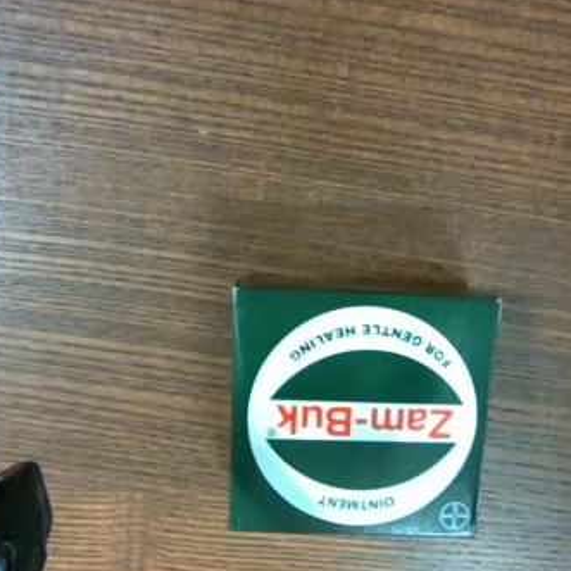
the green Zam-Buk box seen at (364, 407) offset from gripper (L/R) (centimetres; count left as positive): -0.8
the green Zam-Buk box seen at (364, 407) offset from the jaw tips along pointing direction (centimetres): 3.9
